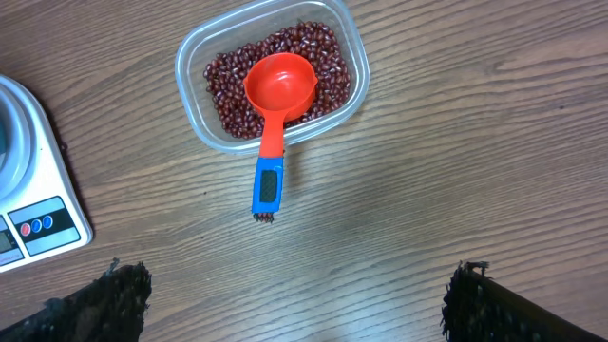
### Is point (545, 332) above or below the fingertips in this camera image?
In the camera image, point (545, 332) is below the fingertips.

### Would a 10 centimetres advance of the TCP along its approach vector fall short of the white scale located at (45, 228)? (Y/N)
Y

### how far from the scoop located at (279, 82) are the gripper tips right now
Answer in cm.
I'd put it at 23.4 centimetres.

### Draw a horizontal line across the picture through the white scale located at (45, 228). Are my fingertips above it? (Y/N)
N.

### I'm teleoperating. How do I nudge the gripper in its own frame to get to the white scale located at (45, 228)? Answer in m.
Go 0.289 metres left, 0.131 metres down and 0.211 metres forward.

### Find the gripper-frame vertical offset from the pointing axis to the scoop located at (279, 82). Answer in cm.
The up/down offset of the scoop located at (279, 82) from the tool axis, in the end effector's frame, is 2.5 centimetres up.

